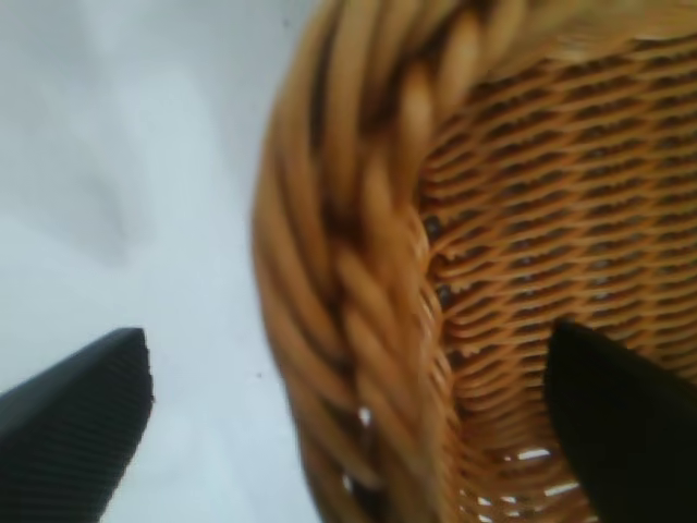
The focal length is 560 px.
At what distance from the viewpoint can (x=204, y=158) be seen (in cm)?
14.7

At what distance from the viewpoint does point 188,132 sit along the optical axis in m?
0.144

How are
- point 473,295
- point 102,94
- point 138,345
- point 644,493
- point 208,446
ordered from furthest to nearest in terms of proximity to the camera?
1. point 208,446
2. point 473,295
3. point 102,94
4. point 138,345
5. point 644,493

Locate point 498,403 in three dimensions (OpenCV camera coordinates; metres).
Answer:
(0.043, 0.048, 0.172)

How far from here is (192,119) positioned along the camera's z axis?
14.3cm

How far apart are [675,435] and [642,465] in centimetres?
1.2

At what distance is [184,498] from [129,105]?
4.97 inches

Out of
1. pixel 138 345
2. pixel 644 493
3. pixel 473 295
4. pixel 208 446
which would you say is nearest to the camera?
pixel 644 493

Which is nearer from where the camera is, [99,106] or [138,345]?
[138,345]

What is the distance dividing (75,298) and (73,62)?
6.1 cm

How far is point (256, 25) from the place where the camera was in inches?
5.46

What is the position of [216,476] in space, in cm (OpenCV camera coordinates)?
(-4.6, 7.5, 18.5)

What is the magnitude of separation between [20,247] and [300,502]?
0.400 ft

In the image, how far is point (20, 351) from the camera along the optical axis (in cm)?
15.6

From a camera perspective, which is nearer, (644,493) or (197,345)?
(644,493)

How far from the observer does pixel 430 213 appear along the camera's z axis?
0.152m

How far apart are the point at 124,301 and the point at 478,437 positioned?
0.370 ft

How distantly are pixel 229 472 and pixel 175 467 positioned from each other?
0.017 meters

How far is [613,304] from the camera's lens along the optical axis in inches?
6.59

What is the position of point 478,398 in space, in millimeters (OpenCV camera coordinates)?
(37, 45, 169)

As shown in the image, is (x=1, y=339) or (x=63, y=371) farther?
(x=1, y=339)

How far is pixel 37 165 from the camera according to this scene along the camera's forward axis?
0.460 ft

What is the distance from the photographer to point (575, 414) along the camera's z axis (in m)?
0.111
